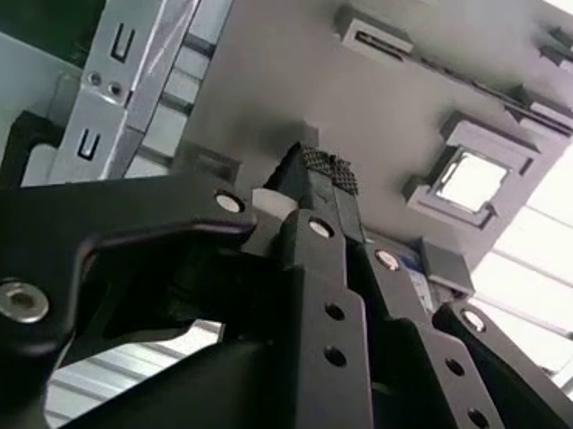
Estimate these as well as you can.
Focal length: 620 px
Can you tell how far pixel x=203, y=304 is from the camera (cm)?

The depth is 11.4 cm.

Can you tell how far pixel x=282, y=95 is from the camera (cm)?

The depth is 36.3 cm.

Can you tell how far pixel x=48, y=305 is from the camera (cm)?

The depth is 7.4 cm.

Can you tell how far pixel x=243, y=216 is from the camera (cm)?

The depth is 11.7 cm.

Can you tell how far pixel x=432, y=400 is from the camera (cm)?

The depth is 9.1 cm.

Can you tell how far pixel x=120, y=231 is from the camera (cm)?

The depth is 9.3 cm.

